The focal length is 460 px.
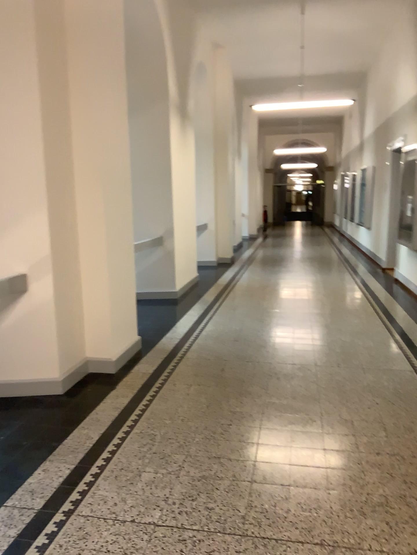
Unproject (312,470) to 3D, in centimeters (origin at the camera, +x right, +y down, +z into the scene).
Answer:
(57, 107, 256)

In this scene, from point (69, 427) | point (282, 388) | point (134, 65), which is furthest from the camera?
point (134, 65)

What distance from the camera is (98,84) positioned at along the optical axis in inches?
147

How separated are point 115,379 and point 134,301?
0.99 metres

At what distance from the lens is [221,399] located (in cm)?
349

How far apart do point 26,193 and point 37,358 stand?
1.27m

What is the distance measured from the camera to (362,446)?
280 centimetres

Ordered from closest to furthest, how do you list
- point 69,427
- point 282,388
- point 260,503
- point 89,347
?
1. point 260,503
2. point 69,427
3. point 282,388
4. point 89,347

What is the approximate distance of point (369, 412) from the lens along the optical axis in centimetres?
325

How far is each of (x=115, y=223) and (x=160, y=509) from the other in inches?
100

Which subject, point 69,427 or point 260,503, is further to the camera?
point 69,427

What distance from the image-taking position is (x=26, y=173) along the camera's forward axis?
3.37m

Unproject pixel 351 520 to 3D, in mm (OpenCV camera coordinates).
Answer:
(669, 1149, 2180)

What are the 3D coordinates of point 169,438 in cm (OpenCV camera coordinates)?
(-25, 103, 293)

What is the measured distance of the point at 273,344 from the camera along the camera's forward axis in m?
4.68

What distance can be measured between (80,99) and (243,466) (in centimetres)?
292

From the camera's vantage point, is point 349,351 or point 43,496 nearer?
point 43,496

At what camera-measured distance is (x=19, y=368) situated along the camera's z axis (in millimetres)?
3588

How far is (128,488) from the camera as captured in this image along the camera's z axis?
2432 millimetres

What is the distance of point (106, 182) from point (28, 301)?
1172 millimetres

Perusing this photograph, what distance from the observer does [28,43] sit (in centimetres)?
328

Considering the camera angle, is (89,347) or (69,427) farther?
(89,347)

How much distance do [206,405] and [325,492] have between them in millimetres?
1192
